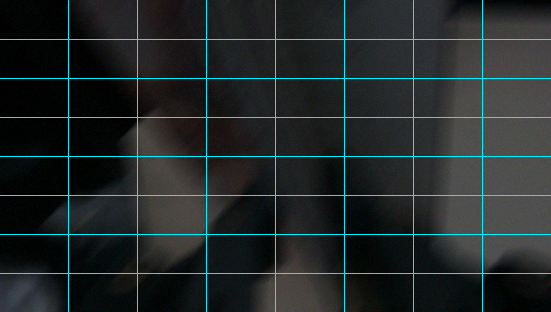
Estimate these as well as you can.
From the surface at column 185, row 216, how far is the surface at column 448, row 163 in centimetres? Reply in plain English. distance from the surface at column 185, row 216 to the surface at column 448, row 163 is roughly 26.2 cm
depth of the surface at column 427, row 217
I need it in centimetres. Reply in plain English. The surface at column 427, row 217 sits 10.1 cm from the camera.
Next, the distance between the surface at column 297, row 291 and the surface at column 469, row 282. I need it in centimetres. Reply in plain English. The surface at column 469, row 282 lies at a distance from the surface at column 297, row 291 of about 16.8 cm.
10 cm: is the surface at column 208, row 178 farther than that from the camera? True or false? true
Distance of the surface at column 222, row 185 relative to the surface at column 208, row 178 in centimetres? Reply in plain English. As the crow flies, the surface at column 208, row 178 to the surface at column 222, row 185 is 2.3 cm.
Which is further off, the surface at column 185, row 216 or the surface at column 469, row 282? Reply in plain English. Between the surface at column 469, row 282 and the surface at column 185, row 216, the one that lies farther from the camera is the surface at column 185, row 216.
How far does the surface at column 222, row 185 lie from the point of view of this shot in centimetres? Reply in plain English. The surface at column 222, row 185 has a depth from the camera of 20.0 cm.
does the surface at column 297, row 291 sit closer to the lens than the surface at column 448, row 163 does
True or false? true
